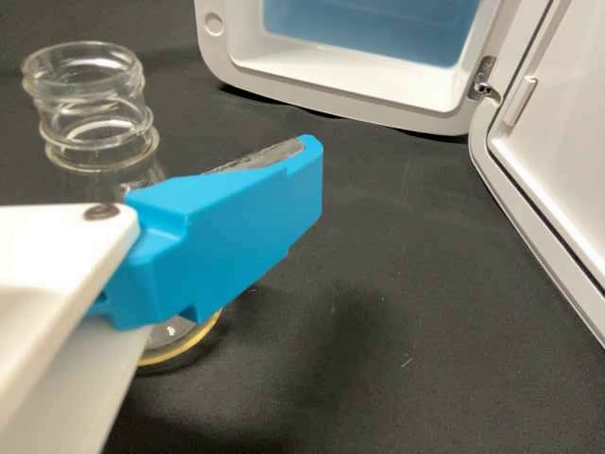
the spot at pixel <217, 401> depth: 19.9 cm
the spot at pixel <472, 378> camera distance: 21.6 cm
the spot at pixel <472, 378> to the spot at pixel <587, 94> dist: 17.5 cm
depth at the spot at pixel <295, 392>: 20.4 cm
